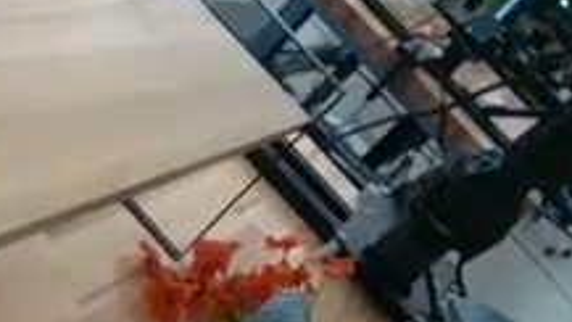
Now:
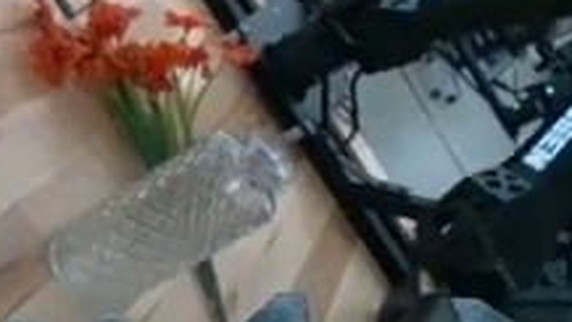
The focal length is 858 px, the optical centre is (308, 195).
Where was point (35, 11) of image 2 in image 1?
[144, 260]
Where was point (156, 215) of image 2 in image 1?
out of view
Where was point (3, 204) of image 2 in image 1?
out of view
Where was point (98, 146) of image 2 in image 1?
out of view
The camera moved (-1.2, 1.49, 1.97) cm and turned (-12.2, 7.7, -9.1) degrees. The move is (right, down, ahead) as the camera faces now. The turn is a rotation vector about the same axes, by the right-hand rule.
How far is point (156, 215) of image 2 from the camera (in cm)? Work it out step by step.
Same point in image 1: out of view, so can't triangulate
Estimated depth ≈ 42.9 cm
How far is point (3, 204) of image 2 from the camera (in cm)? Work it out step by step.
Same point in image 1: out of view, so can't triangulate
Estimated depth ≈ 44.8 cm
